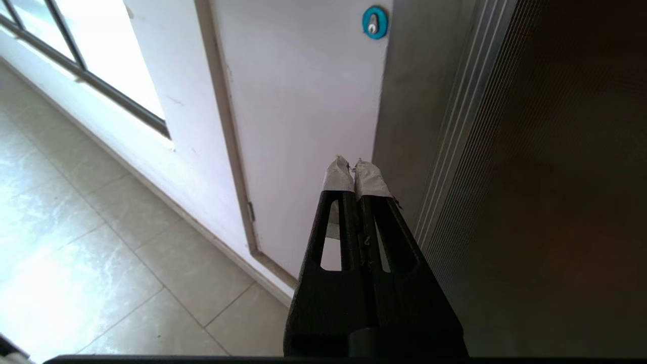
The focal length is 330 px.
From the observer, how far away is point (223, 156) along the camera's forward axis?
1.084 metres

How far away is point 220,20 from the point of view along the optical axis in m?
0.779

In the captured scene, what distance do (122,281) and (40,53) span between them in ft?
5.613

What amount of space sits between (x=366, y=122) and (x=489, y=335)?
41.3cm

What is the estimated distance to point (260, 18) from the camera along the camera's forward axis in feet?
2.256

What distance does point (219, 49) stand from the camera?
0.841 metres

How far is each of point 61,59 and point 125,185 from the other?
34.94 inches

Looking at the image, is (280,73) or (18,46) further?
(18,46)

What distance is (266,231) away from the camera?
49.05 inches

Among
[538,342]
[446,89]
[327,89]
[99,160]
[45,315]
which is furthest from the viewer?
[99,160]

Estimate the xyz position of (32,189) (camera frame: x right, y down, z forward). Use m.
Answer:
(-1.773, 0.052, 1.954)

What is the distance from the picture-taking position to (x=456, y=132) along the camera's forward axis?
0.290 metres

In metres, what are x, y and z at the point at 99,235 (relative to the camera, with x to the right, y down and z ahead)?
(-1.183, 0.288, 1.698)

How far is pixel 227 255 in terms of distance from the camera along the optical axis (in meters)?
1.608

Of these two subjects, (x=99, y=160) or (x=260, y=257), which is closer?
(x=260, y=257)

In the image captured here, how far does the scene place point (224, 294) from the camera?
1.464 meters

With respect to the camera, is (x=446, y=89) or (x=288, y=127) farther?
(x=288, y=127)

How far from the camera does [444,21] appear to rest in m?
0.243

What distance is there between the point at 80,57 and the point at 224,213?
1332 millimetres

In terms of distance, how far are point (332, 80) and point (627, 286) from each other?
1.736 feet

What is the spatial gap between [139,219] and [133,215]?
0.056 m

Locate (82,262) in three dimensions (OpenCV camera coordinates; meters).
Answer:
(-1.191, 0.398, 1.582)

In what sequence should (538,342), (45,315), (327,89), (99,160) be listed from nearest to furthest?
(538,342)
(327,89)
(45,315)
(99,160)
